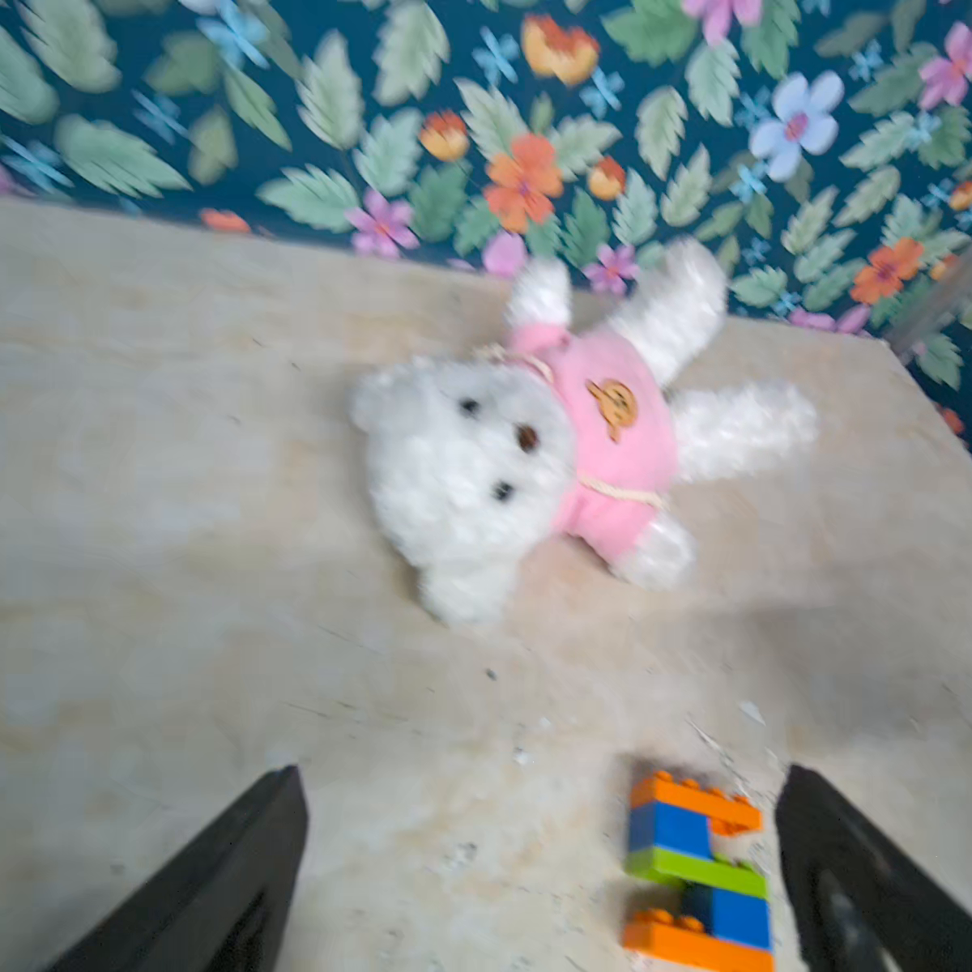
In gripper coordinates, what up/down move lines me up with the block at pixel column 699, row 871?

down: 191 millimeters

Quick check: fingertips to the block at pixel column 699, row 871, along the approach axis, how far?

97 millimeters

